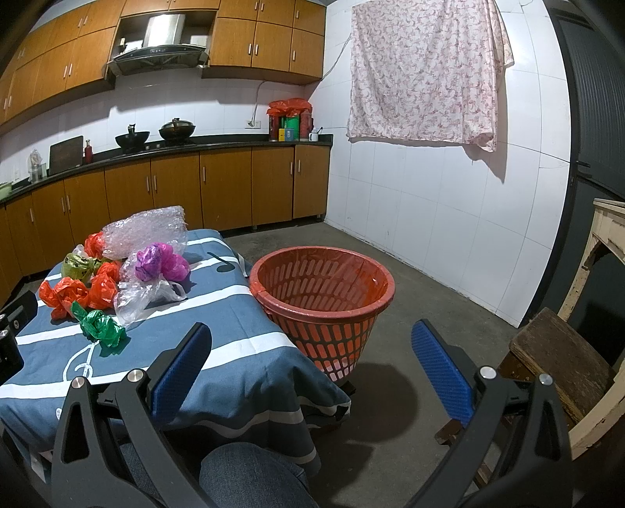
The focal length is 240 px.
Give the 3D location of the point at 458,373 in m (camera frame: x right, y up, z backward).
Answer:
(0.052, -0.042, -0.067)

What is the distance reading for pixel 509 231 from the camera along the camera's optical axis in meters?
0.948

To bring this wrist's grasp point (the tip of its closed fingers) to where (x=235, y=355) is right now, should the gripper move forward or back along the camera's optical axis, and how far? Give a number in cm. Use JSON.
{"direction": "forward", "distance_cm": 14.2}

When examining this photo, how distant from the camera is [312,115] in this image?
2213 millimetres

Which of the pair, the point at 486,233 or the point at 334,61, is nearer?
the point at 486,233

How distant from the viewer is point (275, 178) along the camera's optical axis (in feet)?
6.354

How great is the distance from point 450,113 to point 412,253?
3.164 feet

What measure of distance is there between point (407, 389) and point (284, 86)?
2.762 metres

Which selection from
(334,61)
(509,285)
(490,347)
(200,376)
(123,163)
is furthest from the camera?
(334,61)

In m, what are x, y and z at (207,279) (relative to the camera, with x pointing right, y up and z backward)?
(-0.201, -0.048, -0.432)

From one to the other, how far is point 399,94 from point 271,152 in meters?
1.088

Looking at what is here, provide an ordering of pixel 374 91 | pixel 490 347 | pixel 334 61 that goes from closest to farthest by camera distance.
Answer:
pixel 490 347 → pixel 374 91 → pixel 334 61

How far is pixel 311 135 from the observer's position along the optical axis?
212.8cm

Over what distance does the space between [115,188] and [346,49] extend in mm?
2223

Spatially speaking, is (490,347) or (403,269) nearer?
(490,347)

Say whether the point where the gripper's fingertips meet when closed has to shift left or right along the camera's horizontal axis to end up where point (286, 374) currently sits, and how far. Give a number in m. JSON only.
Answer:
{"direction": "left", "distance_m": 0.033}

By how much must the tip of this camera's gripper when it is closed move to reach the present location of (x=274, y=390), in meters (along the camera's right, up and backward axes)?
(-0.047, -0.127, -0.128)

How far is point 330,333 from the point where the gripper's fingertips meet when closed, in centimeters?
27.1

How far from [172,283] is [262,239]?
1570 millimetres

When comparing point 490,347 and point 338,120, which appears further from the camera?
point 338,120

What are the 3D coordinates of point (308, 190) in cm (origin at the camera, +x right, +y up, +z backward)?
(-3.8, 57.9, -214.6)

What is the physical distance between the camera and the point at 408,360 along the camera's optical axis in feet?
2.826

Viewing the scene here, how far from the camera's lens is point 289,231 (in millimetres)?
2137

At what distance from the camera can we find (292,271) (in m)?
0.592

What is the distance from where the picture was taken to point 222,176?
170.1cm

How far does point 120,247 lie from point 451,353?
0.507 meters

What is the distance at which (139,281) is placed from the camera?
1.098 feet
